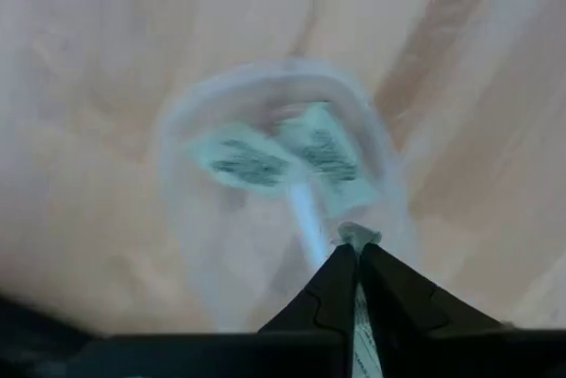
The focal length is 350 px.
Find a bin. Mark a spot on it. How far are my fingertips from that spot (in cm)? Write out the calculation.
Where the fingertips would meet: at (356, 255), depth ≈ 11.0 cm
Bin: at (184, 160), depth ≈ 19.1 cm
Forward = object depth - fingertip depth = 19.1 - 11.0 = 8.1 cm
Right of the fingertips ≈ -8.8 cm
Down from the fingertips ≈ -3.9 cm
Distance = √(forward² + right² + down²) = √(8.1² + (-8.8)² + (-3.9)²) = 12.6 cm
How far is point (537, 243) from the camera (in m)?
0.199
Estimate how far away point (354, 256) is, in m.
0.098
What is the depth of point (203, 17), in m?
0.166
